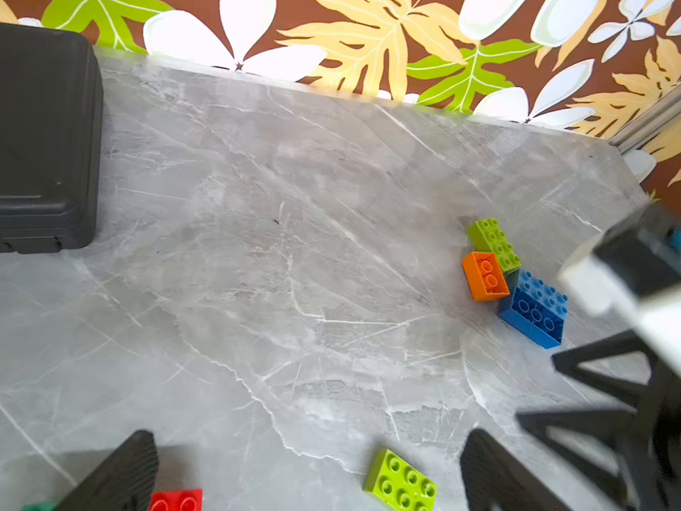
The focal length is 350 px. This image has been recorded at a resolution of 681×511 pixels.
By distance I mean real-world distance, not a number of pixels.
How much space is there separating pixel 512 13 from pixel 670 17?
23.8cm

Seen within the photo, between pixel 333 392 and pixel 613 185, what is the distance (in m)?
0.604

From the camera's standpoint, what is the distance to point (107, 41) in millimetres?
401

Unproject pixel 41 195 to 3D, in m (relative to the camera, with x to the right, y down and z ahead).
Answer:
(-0.207, -0.039, 0.223)

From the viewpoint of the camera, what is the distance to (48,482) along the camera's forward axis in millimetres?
210

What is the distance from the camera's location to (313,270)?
0.350 m

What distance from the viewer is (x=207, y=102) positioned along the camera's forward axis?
1.299ft

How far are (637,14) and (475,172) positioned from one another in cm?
28.8

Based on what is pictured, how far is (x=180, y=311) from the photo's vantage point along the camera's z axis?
28.6 centimetres

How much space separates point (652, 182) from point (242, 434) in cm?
82.1

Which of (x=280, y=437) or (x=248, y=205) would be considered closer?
(x=280, y=437)

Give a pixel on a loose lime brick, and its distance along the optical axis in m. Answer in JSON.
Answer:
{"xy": [401, 488], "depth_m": 0.273}

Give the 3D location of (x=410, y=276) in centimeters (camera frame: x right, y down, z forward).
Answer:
(7.4, 2.1, 39.1)

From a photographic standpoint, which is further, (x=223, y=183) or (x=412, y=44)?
(x=412, y=44)

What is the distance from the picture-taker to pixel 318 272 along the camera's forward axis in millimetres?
351

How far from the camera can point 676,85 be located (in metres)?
0.645

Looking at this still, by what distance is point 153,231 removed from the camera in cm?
30.7

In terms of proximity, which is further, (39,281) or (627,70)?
(627,70)
